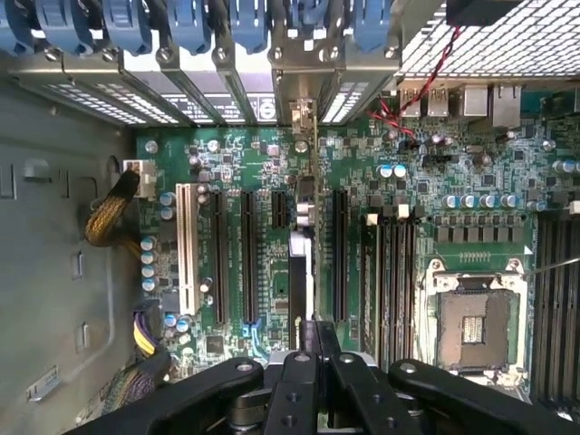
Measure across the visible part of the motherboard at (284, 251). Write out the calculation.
Real size ≈ 27.1 cm
Endpoints: (142, 251), (536, 251)
Size in pixels = 536 - 142 = 394 px
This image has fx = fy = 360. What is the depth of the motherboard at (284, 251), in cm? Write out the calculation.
Depth = focal length × real size / size in pixels = 360 × 27.1 / 394 = 24.8 cm
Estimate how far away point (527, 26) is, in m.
0.134
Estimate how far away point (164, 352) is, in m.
0.204
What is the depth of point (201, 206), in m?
0.241
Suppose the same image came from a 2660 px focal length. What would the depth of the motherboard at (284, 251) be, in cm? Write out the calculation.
Depth = focal length × real size / size in pixels = 2660 × 27.1 / 394 = 183.0 cm
